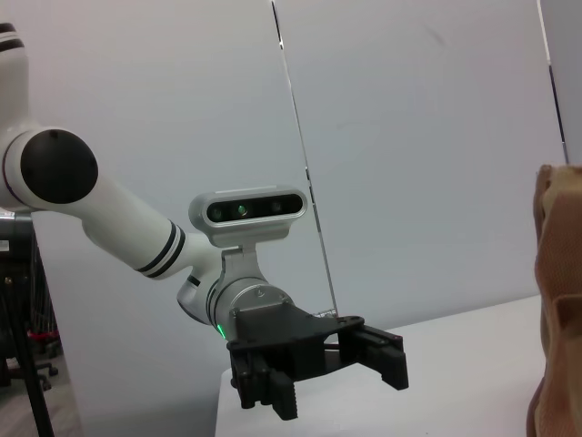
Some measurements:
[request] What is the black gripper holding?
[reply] Nothing; it's empty.
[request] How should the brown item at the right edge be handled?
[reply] Grip it gently by a folded edge, as it looks soft and could crumple.
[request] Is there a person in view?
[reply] No, nobody is visible.
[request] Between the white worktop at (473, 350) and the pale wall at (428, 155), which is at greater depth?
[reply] pale wall
